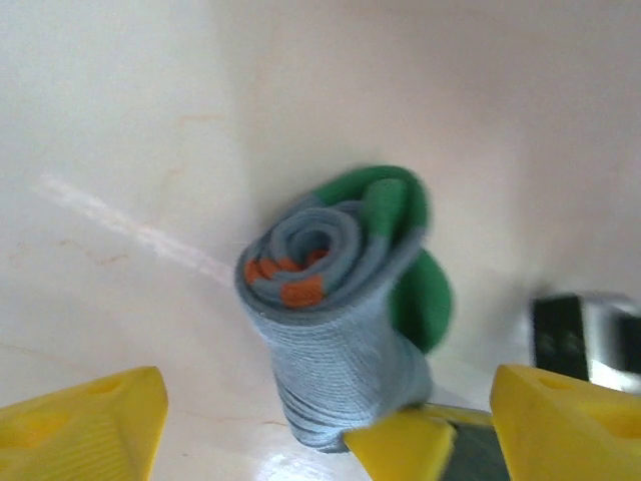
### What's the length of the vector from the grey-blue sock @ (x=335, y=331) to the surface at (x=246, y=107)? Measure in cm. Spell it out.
eight centimetres

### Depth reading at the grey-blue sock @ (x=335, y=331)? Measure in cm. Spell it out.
eleven centimetres

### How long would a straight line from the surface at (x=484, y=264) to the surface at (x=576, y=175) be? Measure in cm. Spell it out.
five centimetres

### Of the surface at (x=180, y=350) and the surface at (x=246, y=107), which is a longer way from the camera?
the surface at (x=180, y=350)

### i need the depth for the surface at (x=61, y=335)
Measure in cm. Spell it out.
fifteen centimetres

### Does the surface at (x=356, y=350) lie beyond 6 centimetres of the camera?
yes

